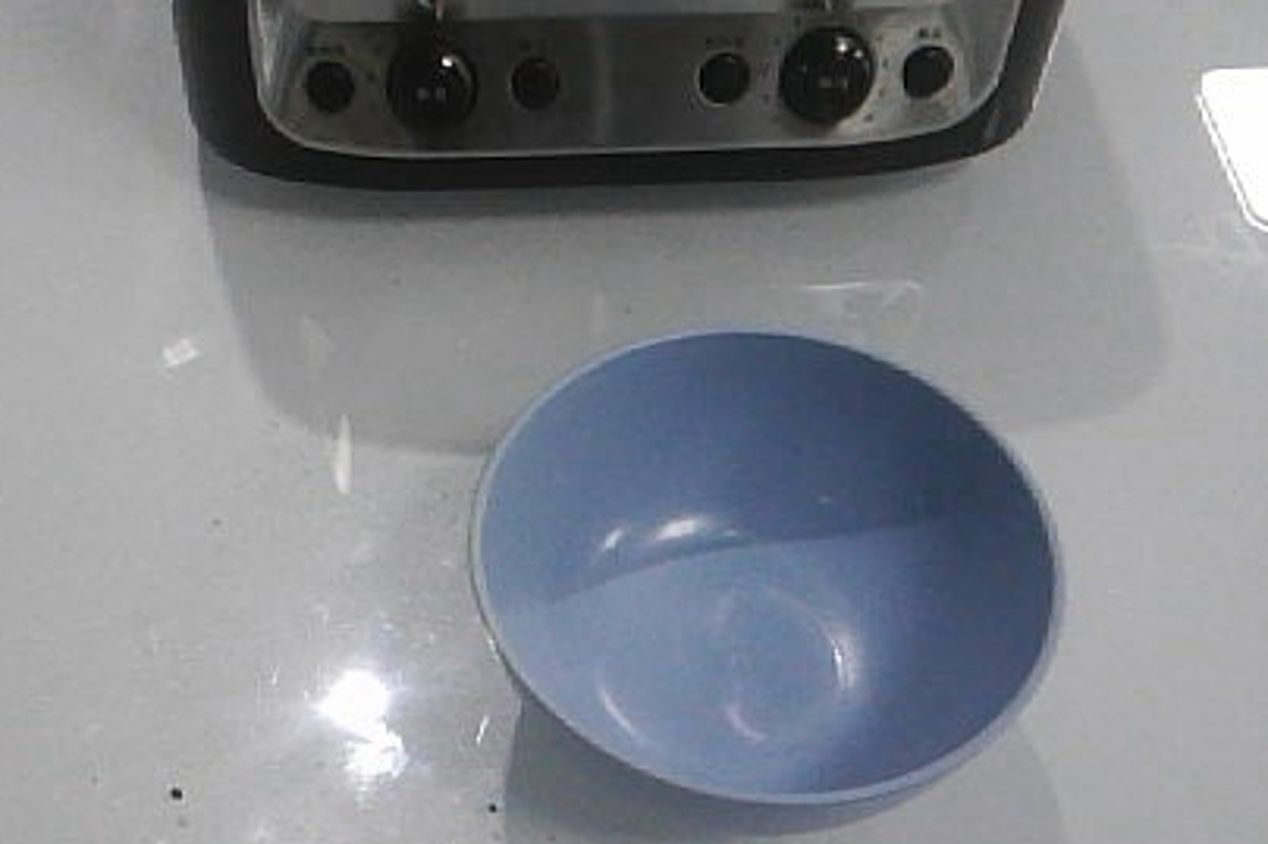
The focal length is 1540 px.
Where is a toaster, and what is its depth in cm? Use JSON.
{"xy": [368, 73], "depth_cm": 44.7}
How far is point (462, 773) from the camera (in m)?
0.381
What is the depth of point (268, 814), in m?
0.374
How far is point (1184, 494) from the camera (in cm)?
42.8
